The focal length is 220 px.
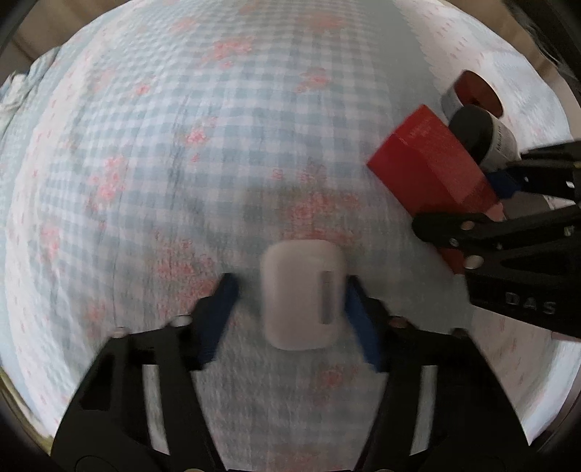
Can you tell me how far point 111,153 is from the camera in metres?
0.133

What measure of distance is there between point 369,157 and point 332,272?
76 millimetres

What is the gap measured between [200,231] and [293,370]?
0.317ft

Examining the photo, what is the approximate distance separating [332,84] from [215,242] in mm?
140

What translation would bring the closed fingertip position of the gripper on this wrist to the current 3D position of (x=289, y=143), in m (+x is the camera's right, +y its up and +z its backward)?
(0.001, 0.086, -0.002)

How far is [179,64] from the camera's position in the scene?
150 millimetres

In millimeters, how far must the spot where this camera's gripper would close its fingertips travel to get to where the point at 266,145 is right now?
86

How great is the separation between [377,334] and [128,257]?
148 millimetres

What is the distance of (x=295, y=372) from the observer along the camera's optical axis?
4.19 inches

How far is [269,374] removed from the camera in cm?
10.6

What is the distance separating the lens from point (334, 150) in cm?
13.1

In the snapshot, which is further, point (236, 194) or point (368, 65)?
point (368, 65)

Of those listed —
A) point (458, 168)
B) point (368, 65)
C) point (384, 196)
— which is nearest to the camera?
point (458, 168)

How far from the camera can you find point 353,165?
0.425ft

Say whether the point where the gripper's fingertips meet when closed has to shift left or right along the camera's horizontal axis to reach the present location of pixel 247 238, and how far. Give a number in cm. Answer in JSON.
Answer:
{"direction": "left", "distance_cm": 2.3}

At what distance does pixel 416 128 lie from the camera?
0.318 feet

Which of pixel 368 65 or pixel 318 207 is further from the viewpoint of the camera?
pixel 368 65

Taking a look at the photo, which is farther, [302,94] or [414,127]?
[302,94]

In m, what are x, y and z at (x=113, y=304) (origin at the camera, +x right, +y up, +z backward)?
(-0.121, -0.055, -0.112)

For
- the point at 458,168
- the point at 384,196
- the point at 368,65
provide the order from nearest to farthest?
the point at 458,168
the point at 384,196
the point at 368,65

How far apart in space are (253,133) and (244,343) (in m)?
0.127

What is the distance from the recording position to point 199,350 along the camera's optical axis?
64 millimetres

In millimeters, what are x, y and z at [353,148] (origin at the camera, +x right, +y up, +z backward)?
(41, 49, -131)

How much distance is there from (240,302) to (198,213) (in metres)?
0.057

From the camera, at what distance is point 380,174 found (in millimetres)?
128

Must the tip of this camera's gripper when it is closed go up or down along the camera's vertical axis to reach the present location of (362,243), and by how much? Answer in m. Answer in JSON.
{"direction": "up", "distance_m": 0.025}

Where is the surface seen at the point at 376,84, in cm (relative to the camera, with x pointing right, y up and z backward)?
(7.0, 11.4, -14.3)
